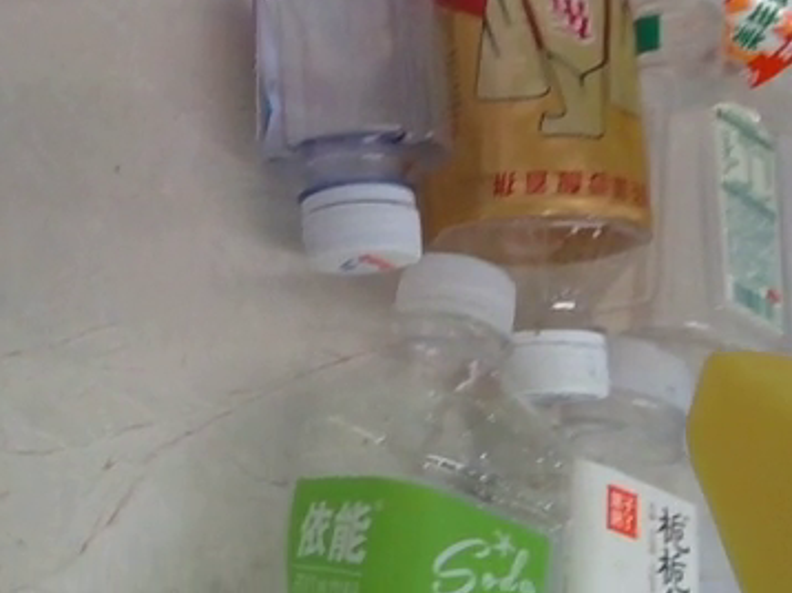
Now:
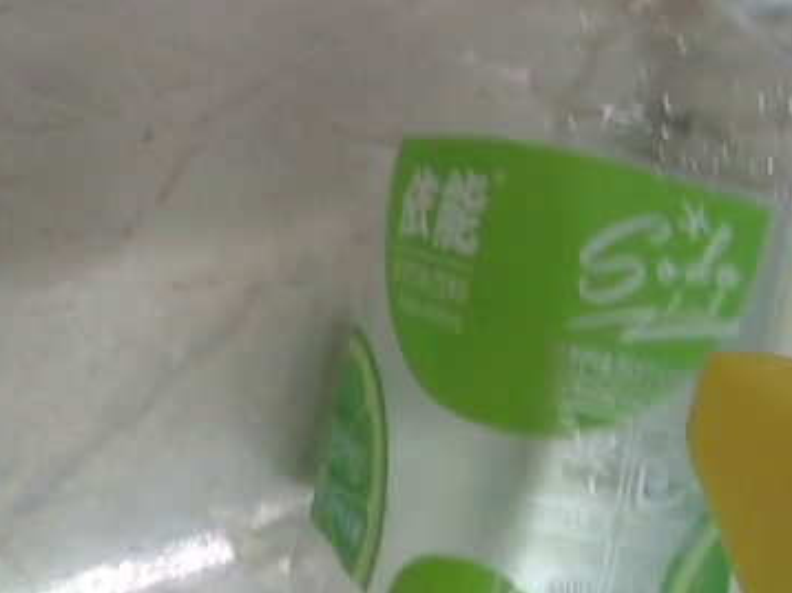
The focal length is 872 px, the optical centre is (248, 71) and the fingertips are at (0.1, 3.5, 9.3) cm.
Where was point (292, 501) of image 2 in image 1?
out of view
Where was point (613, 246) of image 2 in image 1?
[454, 559]
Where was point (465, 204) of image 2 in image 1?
[354, 526]
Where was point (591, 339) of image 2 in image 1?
out of view
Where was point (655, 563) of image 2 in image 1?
out of view
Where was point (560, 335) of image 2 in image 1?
out of view
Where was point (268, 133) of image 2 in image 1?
[195, 471]
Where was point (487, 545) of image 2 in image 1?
out of view
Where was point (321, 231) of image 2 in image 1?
[228, 558]
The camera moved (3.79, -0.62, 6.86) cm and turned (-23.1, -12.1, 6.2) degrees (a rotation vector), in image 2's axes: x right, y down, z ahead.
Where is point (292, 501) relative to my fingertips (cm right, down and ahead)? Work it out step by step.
In image 1: out of view, so can't triangulate
Estimated depth ≈ 16.7 cm
Right of the camera = (x - centre x) * depth / focal length = (292 - 248) * 16.7 / 872 = 0.8 cm
Down from the camera = (y - centre y) * depth / focal length = (501 - 71) * 16.7 / 872 = 8.2 cm
Offset = (right, down, depth) - fingertips = (0.8, 8.2, 16.7) - (0.1, 3.5, 9.3) = (0.7, 4.7, 7.4) cm
Would closing now pinch that exact spot? no
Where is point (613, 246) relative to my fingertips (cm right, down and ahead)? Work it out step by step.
In image 1: (454, 559)
Lens distortion: too large to triangulate
Estimated depth ≈ 12.3 cm
Right of the camera = (x - centre x) * depth / focal length = (613 - 248) * 12.3 / 872 = 5.1 cm
Down from the camera = (y - centre y) * depth / focal length = (246 - 71) * 12.3 / 872 = 2.5 cm
Offset = (right, down, depth) - fingertips = (5.1, 2.5, 12.3) - (0.1, 3.5, 9.3) = (5.0, -1.0, 3.0) cm
Would closing now pinch that exact spot? no
